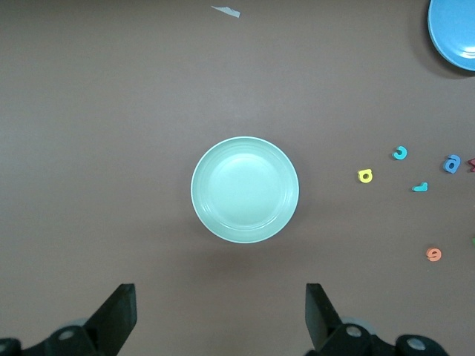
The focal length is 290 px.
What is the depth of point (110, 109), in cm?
53.7
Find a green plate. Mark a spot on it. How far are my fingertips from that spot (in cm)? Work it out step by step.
Where the fingertips would meet: at (221, 289), depth ≈ 16.4 cm
Green plate: at (245, 190), depth ≈ 54.6 cm
Forward = object depth − fingertip depth = 54.6 − 16.4 = 38.2 cm
Right of the fingertips ≈ 2.1 cm
Down from the fingertips ≈ -4.4 cm
Total distance = √(forward² + right² + down²) = √(38.2² + 2.1² + (-4.4)²) = 38.5 cm
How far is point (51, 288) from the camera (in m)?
0.570
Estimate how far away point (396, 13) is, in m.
0.521
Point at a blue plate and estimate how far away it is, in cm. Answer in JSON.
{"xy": [456, 33], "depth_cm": 51.7}
